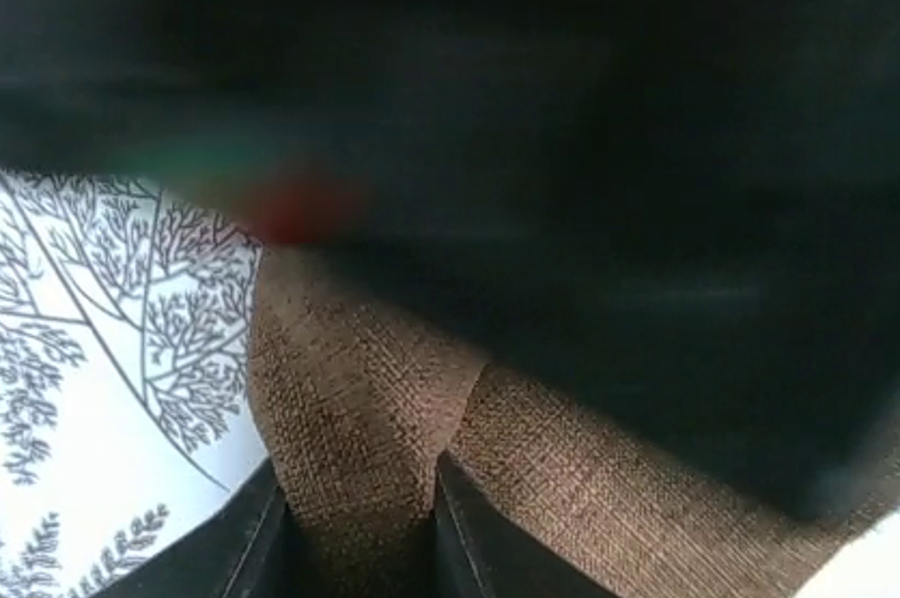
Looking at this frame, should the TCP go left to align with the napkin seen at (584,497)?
no
